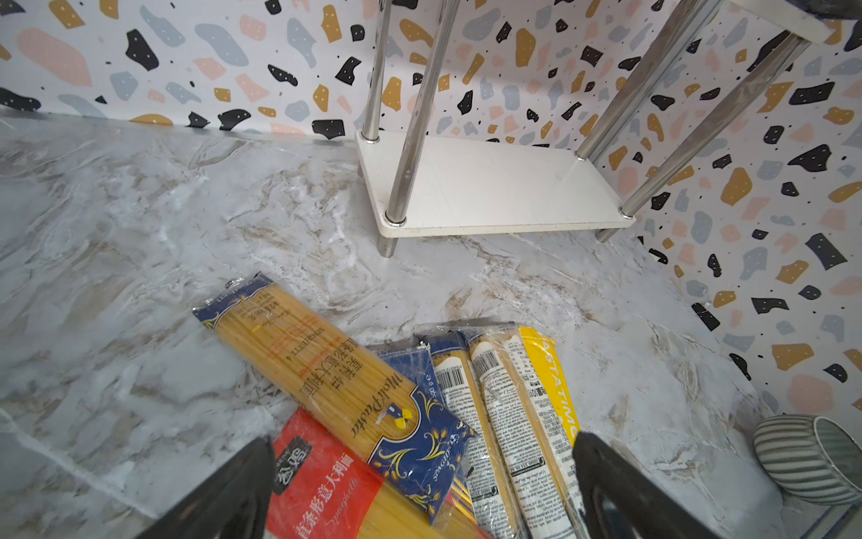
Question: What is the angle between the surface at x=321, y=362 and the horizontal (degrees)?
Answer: ~14°

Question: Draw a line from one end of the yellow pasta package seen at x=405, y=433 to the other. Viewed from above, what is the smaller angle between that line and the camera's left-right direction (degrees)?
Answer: ~33°

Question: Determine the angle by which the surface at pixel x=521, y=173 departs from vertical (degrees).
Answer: ~89°

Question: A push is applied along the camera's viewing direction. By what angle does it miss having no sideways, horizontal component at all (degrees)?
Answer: ~41°

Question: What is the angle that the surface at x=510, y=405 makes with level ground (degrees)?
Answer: ~13°

